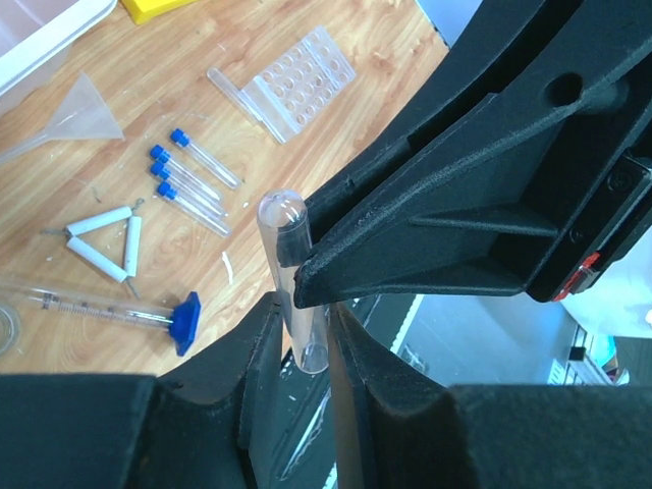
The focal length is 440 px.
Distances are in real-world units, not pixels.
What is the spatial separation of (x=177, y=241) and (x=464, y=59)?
13.87 inches

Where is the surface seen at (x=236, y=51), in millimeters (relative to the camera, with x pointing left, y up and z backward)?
(101, 218, -492)

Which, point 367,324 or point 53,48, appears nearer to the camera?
point 53,48

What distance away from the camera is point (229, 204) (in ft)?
1.510

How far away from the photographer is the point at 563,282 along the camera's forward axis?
140 mm

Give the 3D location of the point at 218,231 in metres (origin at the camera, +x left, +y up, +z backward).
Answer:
(0.110, 0.013, -0.446)

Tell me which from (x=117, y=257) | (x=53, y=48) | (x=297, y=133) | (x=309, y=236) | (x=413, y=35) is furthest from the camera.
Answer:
(x=413, y=35)

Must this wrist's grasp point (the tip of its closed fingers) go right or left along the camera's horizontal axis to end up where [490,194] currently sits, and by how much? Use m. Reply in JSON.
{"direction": "right", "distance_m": 0.055}

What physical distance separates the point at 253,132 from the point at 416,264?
0.396 metres

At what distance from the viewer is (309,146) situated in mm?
536

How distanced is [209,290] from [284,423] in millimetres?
163

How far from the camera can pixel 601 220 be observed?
128 mm

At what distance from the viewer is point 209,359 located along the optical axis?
87mm

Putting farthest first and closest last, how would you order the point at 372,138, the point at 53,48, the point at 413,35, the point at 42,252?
the point at 413,35 > the point at 372,138 > the point at 42,252 > the point at 53,48

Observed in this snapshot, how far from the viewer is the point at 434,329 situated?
2.046 ft

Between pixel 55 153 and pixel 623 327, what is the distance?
0.901 meters

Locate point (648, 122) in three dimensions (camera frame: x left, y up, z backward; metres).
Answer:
(-0.082, 0.031, -0.115)

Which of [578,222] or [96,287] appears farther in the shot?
[96,287]

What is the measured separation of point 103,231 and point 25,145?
91mm

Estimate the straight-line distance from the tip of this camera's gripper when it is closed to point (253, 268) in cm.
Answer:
32.5

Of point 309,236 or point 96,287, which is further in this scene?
point 96,287

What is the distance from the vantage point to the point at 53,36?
24.6 centimetres

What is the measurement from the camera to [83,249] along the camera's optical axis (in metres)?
0.360

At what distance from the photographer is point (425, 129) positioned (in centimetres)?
12.0

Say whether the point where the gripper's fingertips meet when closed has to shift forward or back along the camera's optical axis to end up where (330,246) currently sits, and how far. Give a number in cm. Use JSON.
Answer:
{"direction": "back", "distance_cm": 3.6}

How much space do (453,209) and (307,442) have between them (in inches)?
16.43

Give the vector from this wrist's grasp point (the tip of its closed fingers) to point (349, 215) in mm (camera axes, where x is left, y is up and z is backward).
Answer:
(-14, 28, 34)
